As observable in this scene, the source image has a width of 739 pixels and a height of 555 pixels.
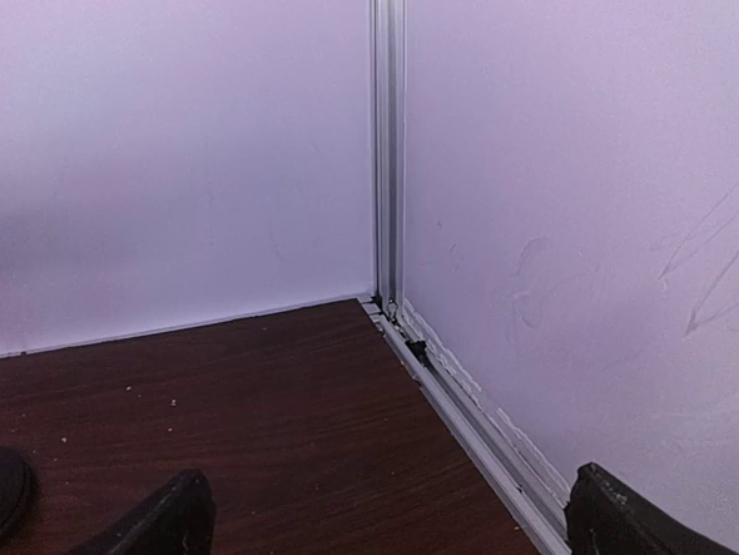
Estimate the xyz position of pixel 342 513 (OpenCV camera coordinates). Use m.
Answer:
(-0.019, 0.157, 0.254)

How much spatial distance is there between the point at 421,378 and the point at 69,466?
12.95 inches

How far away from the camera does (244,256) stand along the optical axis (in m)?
0.489

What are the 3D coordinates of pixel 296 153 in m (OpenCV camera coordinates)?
(-0.083, -0.139, 0.462)

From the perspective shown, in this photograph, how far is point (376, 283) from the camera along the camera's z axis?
0.557 meters

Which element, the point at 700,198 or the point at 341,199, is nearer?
the point at 700,198

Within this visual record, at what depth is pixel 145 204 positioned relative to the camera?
425mm

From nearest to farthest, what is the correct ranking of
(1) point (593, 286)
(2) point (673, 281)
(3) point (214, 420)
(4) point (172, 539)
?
(4) point (172, 539) < (2) point (673, 281) < (1) point (593, 286) < (3) point (214, 420)

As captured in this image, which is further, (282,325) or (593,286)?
(282,325)

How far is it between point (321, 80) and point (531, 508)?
1.488 feet

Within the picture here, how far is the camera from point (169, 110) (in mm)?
394

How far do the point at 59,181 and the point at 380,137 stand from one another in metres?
0.373

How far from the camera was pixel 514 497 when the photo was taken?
0.845ft

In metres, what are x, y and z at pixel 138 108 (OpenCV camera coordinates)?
(-0.246, -0.177, 0.381)

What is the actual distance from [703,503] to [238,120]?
1.686ft

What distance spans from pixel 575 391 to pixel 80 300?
0.525 m

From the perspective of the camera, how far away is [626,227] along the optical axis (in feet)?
0.694

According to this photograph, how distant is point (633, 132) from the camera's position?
0.193 meters

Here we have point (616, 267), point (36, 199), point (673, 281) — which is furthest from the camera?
point (36, 199)

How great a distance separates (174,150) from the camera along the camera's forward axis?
0.414 meters

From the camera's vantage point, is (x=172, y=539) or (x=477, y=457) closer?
(x=172, y=539)

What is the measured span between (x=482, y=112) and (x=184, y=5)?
0.324 m

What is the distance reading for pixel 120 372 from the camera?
1.261 feet
